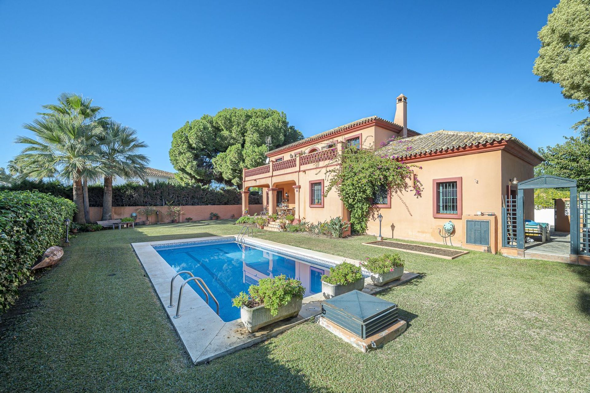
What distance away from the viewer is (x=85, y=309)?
462 centimetres

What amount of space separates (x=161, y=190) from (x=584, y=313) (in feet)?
89.3

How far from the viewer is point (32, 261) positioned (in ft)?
17.3

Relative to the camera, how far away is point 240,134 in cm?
2962

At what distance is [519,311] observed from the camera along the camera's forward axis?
4.52 m

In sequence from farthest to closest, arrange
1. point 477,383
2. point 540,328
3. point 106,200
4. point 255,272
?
1. point 106,200
2. point 255,272
3. point 540,328
4. point 477,383

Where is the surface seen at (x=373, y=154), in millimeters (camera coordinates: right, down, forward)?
(4681, -2529, 14164)

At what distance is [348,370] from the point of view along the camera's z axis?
2.95 meters

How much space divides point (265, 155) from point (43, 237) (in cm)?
2187

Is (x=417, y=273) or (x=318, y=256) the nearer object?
(x=417, y=273)

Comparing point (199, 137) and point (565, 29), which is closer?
point (565, 29)

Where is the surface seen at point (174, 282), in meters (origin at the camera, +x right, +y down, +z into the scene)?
(-3.25, 2.32, 6.38)

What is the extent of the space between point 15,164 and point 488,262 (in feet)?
87.3

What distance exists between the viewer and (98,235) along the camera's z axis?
14.7 m

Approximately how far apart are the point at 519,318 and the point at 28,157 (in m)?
23.8

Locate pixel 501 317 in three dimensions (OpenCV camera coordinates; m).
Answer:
(3.72, 2.18, 4.26)

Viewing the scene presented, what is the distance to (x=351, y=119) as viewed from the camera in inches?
782

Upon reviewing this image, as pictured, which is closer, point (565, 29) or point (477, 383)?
point (477, 383)

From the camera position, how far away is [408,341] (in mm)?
3545

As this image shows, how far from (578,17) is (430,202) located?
12444mm

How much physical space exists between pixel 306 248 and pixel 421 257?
4.51 m

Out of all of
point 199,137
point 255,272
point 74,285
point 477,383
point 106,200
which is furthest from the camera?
point 199,137

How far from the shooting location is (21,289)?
562cm
